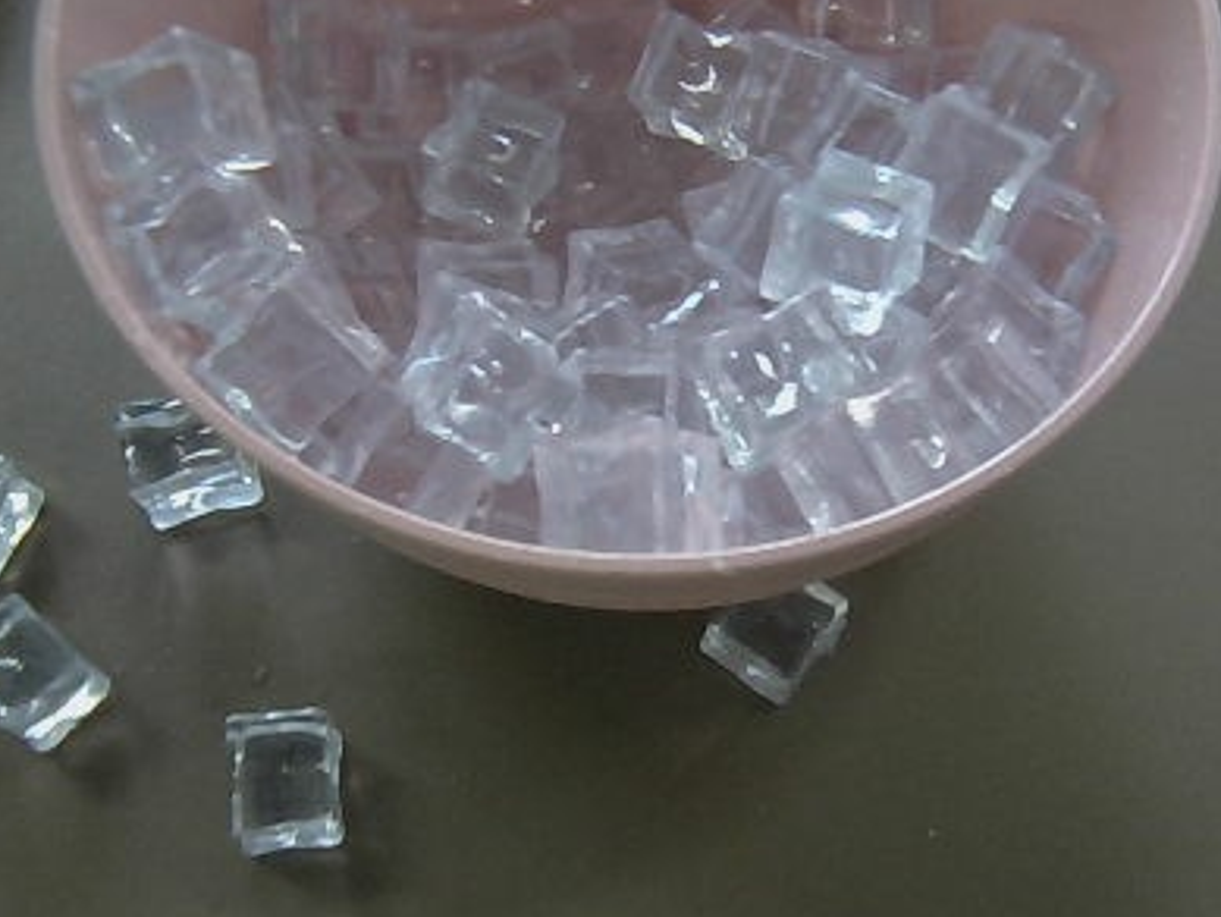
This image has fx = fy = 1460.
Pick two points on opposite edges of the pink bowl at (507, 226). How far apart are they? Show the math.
True span ≈ 17.6 cm
Edges: (64, 226), (1203, 226)
Apparent span = 1203 - 64 = 1139 px
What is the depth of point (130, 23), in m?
0.254
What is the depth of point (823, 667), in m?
0.300
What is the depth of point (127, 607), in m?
0.300
